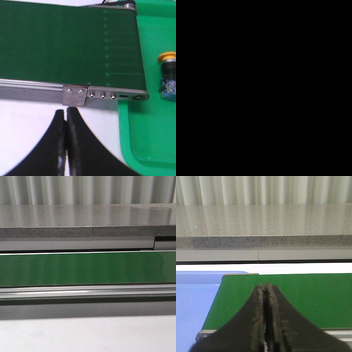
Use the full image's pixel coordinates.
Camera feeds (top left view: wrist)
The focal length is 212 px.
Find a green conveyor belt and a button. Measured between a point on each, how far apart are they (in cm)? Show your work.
Green conveyor belt: at (32, 41), depth ≈ 30.3 cm
Button: at (172, 76), depth ≈ 31.9 cm
Difference in the image plane ≈ 21.3 cm
Depth difference = 31.9 - 30.3 = 1.6 cm
Straight-line distance = √(difference in the image plane² + depth difference²) = √(21.3² + 1.6²) = 21.4 cm
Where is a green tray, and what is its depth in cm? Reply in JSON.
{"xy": [170, 141], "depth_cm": 30.5}
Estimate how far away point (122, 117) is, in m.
0.302
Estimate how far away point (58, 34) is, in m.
0.310
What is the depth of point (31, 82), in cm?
27.8
